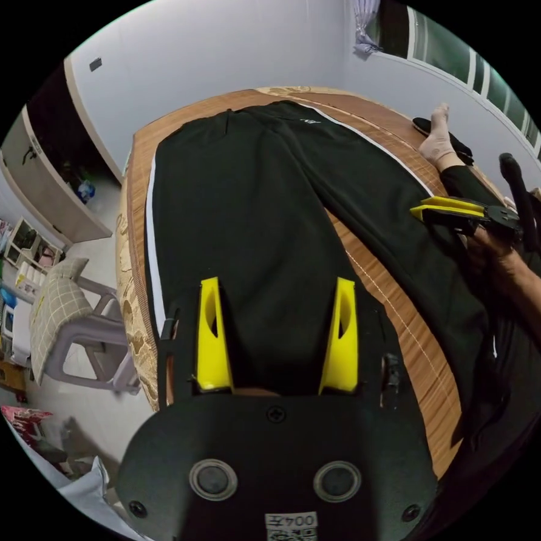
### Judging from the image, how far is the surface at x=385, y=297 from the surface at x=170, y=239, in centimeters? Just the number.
33.5

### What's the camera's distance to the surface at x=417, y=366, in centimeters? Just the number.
15.4

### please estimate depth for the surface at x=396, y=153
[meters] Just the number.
0.386

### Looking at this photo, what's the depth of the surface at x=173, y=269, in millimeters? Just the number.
222

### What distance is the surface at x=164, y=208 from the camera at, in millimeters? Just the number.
279

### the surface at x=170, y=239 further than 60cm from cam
No

